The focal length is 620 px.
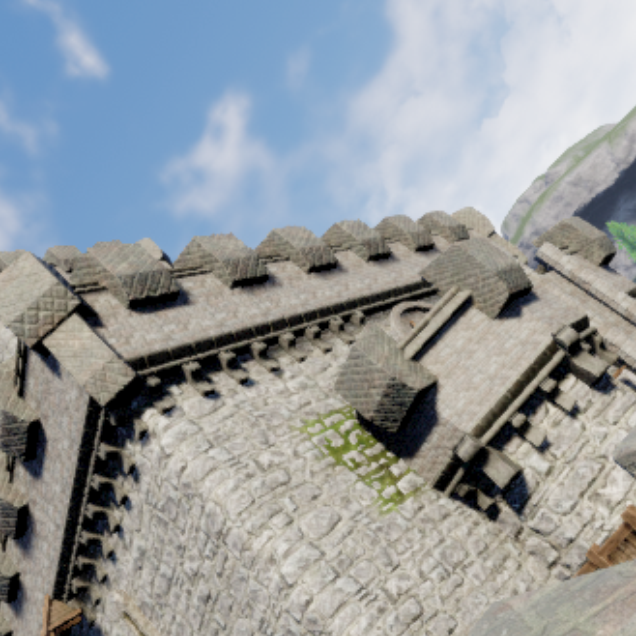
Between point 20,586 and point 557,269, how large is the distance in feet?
59.1

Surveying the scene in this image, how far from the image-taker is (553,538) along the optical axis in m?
12.4

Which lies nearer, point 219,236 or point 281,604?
point 281,604

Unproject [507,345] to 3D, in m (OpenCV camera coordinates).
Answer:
(4.31, 0.64, 13.52)

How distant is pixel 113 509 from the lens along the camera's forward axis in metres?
14.6

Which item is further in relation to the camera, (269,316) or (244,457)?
(269,316)

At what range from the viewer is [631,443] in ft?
11.8

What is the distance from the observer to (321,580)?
35.7 ft

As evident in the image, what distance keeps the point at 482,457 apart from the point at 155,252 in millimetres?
28608

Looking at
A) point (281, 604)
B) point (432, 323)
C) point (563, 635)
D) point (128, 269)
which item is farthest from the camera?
point (128, 269)

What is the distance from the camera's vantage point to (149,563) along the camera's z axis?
14.0 m

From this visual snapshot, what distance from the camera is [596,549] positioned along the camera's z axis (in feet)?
33.3

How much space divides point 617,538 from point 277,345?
9408mm

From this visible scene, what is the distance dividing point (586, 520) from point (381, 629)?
194 inches

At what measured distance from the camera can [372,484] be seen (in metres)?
13.1

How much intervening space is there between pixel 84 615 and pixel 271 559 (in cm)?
839

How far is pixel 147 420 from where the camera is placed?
42.9 feet

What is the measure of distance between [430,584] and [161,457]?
19.4 feet

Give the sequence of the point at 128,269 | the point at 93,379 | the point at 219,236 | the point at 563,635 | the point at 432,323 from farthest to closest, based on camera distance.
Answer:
the point at 219,236 > the point at 128,269 > the point at 432,323 > the point at 93,379 > the point at 563,635

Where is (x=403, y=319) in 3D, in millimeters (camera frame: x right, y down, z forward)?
(2822, 129, 19870)

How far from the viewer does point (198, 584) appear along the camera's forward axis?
1291 cm

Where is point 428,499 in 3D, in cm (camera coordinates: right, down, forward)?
(248, 408, 1329)

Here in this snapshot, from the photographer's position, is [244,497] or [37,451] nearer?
[244,497]
